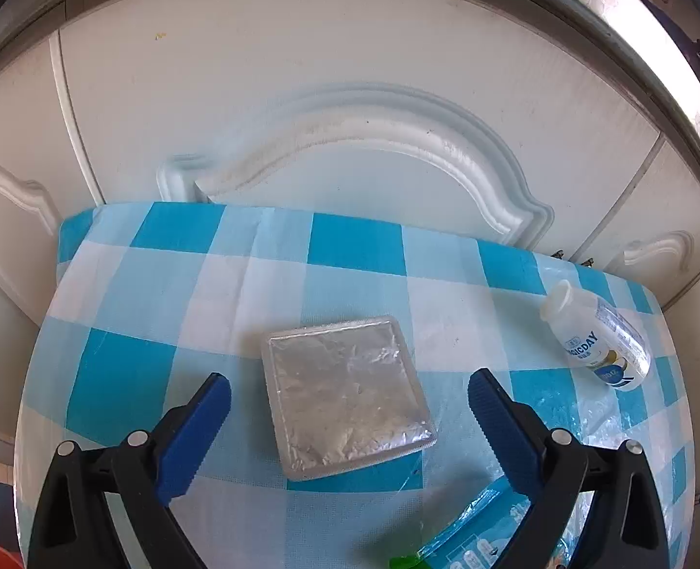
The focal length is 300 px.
camera-to-foil tray at <346, 394> distance (mm): 116
more remote of point <210, 94> and point <190, 196>: point <190, 196>
measured depth of point <263, 302> (mm): 142
sensor-to-point <441, 240> distance (mm): 192
